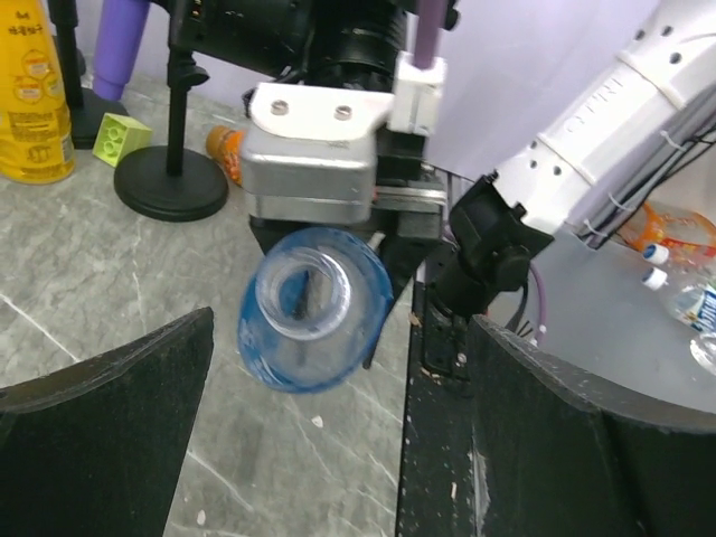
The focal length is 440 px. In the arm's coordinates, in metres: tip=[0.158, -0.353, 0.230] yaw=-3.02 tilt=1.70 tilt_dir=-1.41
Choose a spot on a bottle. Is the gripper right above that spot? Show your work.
Bottle: pixel (222, 140)
Spot straight below the gripper: (330, 342)
Offset right in the picture ~ -0.112 m
Offset up in the picture ~ 0.378 m
Picture right, in the arm's axes = (cos(yaw), sin(yaw)) = (cos(-3.02), sin(-3.02)) = (-0.993, -0.121)
Picture up, in the arm's axes = (-sin(yaw), cos(yaw)) = (0.121, -0.993)
Move = offset right * picture right + offset up * picture up = -0.112 * (-0.993, -0.121) + 0.378 * (0.121, -0.993) = (0.157, -0.362) m
Goal = tip + move = (0.158, -0.353) + (0.157, -0.362) = (0.315, -0.715) m
Distance to move = sqrt(0.157**2 + (-0.362)**2) = 0.395 m
Lined up (within 0.02 m)? 0.395 >= 0.02, so no
